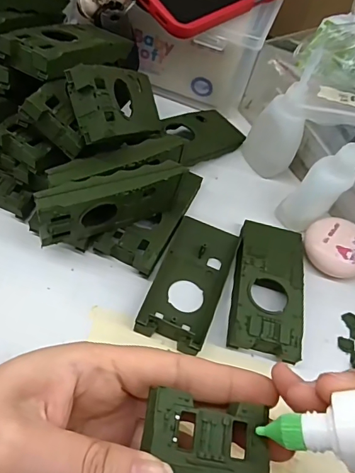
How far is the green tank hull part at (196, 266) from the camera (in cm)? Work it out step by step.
Endpoints: (227, 232), (177, 350)
Actual size: about 9.4 cm
Size in the image = sqrt((227 - 177)^2 + (350 - 232)^2) = 128 px
Focal length: about 420 px
Depth = focal length * actual size / size in the image = 420 * 9.4 / 128 = 30.8 cm
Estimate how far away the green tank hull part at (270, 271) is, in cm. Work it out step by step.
Endpoints: (278, 228), (264, 353)
Actual size: about 9.1 cm
Size in the image = sqrt((278 - 264)^2 + (353 - 228)^2) = 126 px
Depth = focal length * actual size / size in the image = 420 * 9.1 / 126 = 30.3 cm
